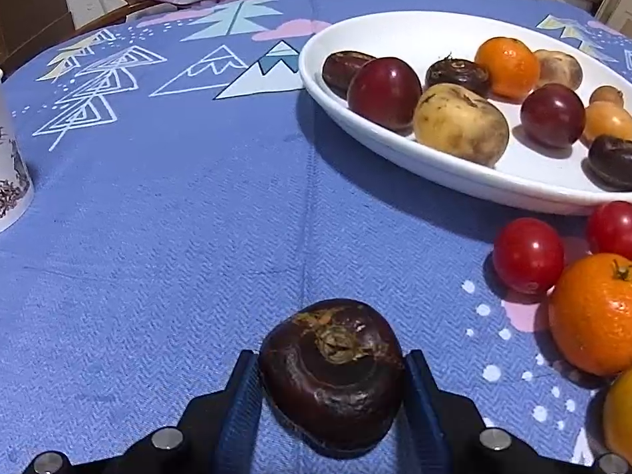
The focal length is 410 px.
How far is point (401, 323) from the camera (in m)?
0.148
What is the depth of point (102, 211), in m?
0.192
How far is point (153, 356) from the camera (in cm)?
13.8
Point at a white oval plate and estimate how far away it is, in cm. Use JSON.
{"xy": [533, 184], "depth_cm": 14.3}
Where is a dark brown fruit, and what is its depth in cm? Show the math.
Pixel: (330, 364)
Endpoints: (277, 410), (399, 346)
Size in pixels = √((399 − 277)² + (410 − 346)²) = 138 px
Actual size ≈ 3.9 cm
Distance = focal length × actual size ÷ size in pixels = 410 × 3.9 ÷ 138 = 11.6 cm
